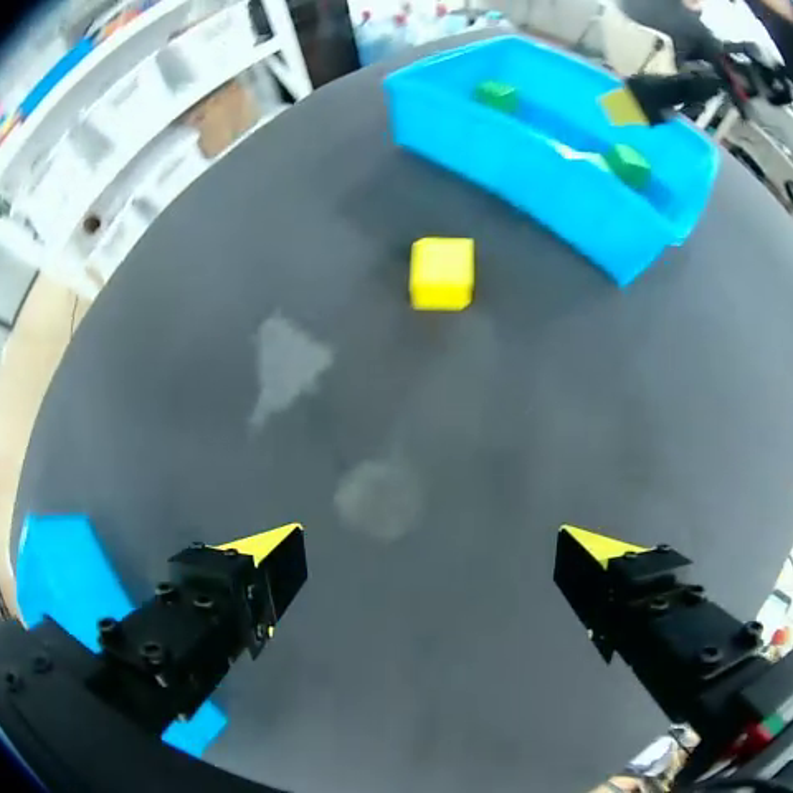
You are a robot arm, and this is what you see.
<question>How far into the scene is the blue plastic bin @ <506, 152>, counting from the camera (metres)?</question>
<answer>0.176 m.</answer>
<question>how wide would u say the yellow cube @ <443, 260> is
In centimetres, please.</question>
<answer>3.4 cm.</answer>
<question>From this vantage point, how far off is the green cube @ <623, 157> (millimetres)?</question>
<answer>190 mm.</answer>
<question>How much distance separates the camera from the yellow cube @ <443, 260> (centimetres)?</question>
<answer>18.2 cm.</answer>
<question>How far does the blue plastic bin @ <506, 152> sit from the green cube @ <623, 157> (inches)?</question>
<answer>4.3 in.</answer>
